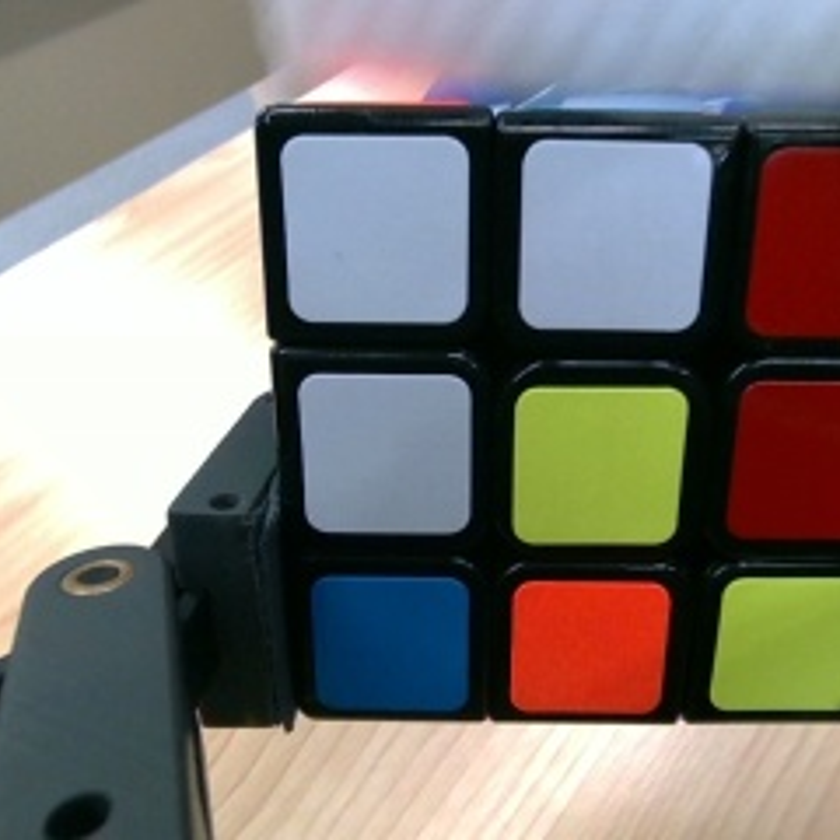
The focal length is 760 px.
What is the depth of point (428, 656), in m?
0.082
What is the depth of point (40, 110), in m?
1.341
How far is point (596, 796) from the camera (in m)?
0.161
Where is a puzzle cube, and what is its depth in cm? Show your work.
Pixel: (610, 411)
Opposite edges: (602, 719), (618, 110)
Apparent size = √((618 − 602)² + (719 − 110)²) = 609 px
Actual size ≈ 6.3 cm
Distance = focal length × actual size ÷ apparent size = 760 × 6.3 ÷ 609 = 7.9 cm
